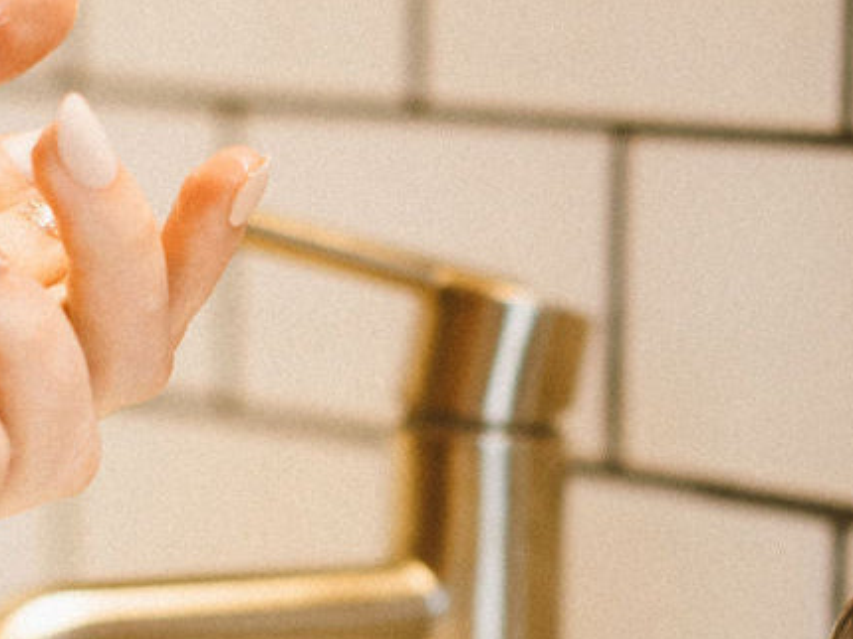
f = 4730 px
Prompt: Can you tell me whether pixel (183, 423) or the faucet handle is closer to the camera?
Response: The faucet handle is nearer.

Prompt: Depth reading at pixel (243, 401)?
Response: About 121.1cm.

Prompt: How far back from the lens is pixel (338, 352)?
Response: Roughly 117.4cm from the viewpoint.

Prompt: In this photo, does pixel (655, 511) lie less than 200cm from the point the shot was taken from?
Response: Yes

Prompt: Measure the straight-line distance from pixel (655, 511) to the faucet handle near (461, 330).
Response: It comes to 9.3cm.

Prompt: Pixel (243, 401) to pixel (183, 423), how far?
Response: Roughly 2.7cm.

